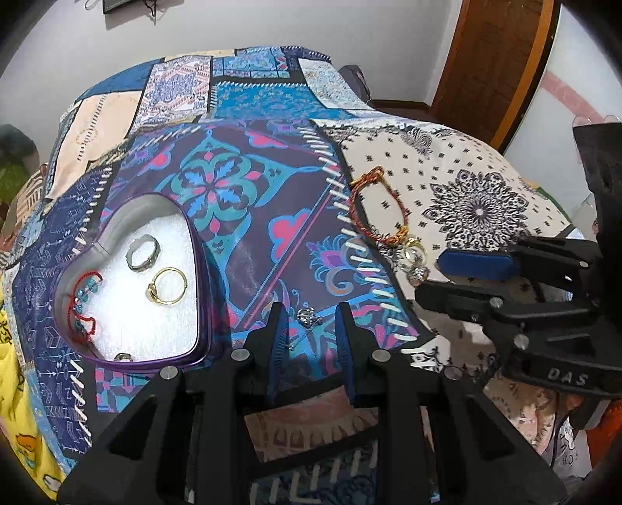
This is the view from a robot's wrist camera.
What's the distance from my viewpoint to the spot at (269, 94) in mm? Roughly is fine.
Estimated at 430 mm.
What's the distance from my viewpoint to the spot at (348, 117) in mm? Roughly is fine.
Estimated at 378 mm.
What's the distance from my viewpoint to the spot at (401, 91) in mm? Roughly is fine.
Estimated at 1557 mm.
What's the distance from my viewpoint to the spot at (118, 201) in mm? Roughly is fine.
Estimated at 136 mm.
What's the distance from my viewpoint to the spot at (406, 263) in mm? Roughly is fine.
Estimated at 161 mm.
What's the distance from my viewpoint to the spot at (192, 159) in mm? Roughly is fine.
Estimated at 163 mm.
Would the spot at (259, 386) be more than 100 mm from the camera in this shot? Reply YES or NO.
NO
